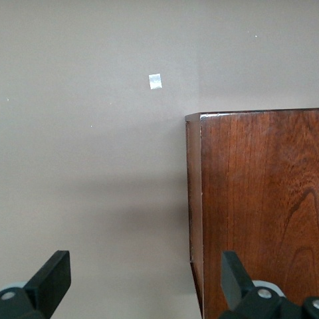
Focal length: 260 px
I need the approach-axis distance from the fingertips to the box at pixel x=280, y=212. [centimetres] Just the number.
20.4
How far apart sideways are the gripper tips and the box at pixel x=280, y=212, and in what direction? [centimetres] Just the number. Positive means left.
-18.0
